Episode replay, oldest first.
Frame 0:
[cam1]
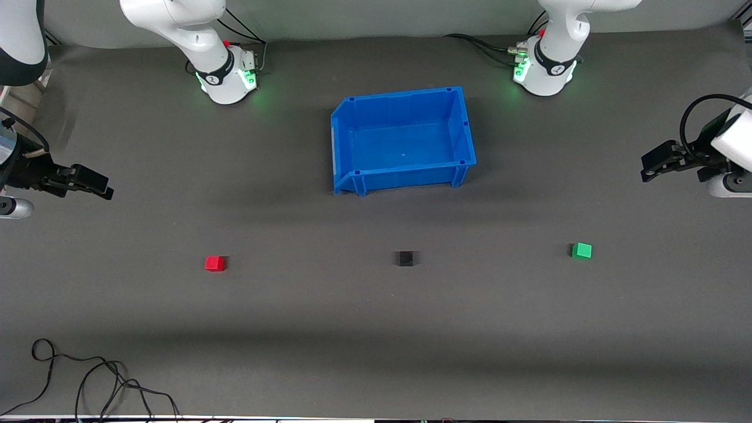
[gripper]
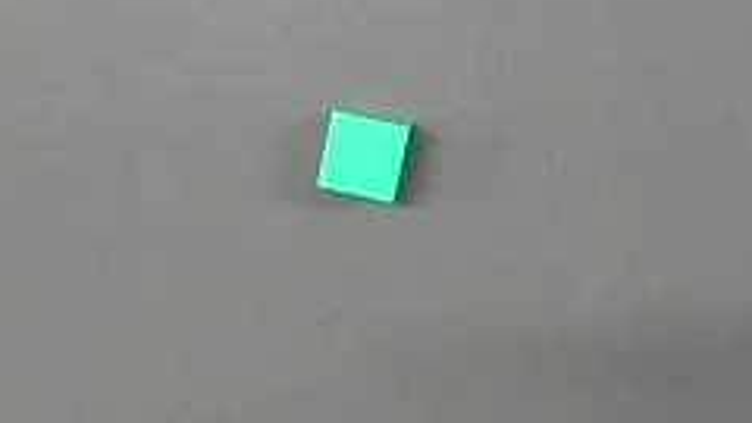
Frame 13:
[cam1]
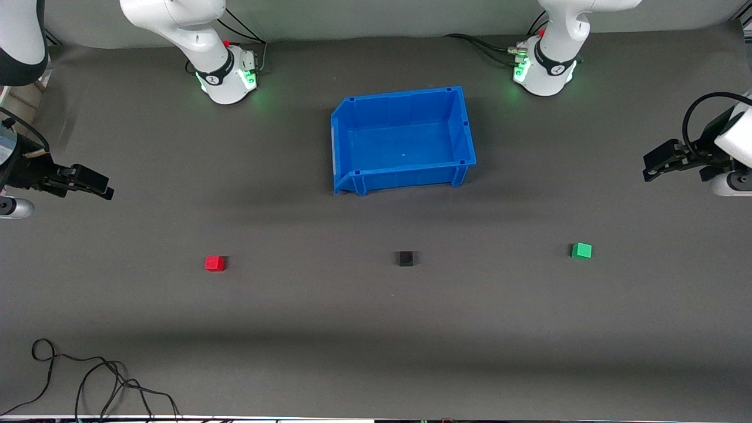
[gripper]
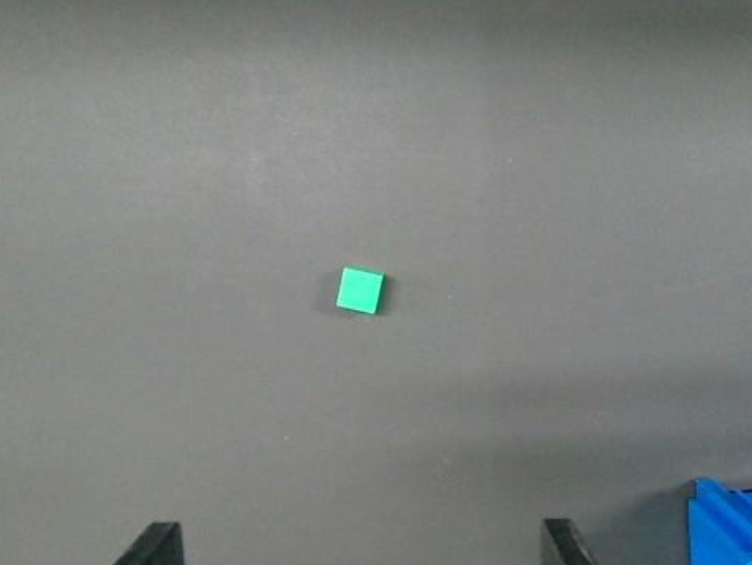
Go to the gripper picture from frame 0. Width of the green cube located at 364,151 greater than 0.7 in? yep
